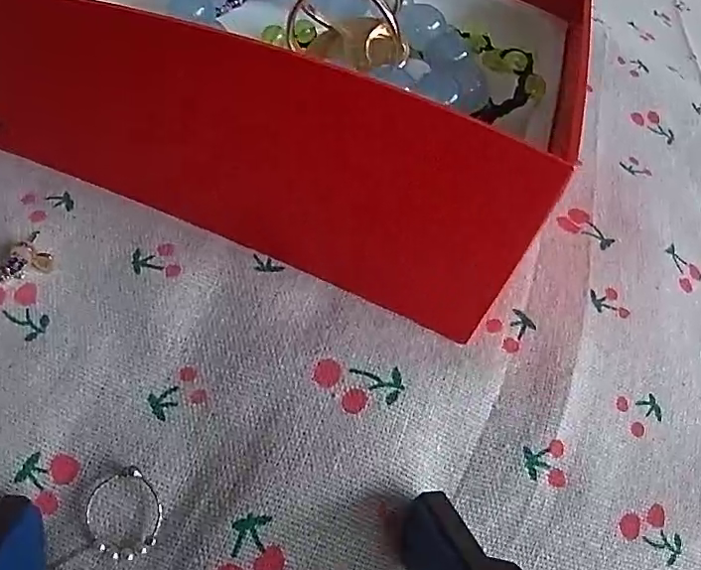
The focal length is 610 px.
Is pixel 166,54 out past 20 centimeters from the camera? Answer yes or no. No
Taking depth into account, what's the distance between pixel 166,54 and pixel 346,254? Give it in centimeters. The distance is about 5.6 centimeters.
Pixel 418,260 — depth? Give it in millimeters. About 126 millimeters.
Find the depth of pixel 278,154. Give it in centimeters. Maybe 11.8 centimeters.
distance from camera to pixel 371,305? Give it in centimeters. 14.1 centimeters from the camera.
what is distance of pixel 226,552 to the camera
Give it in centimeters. About 10.5 centimeters from the camera.
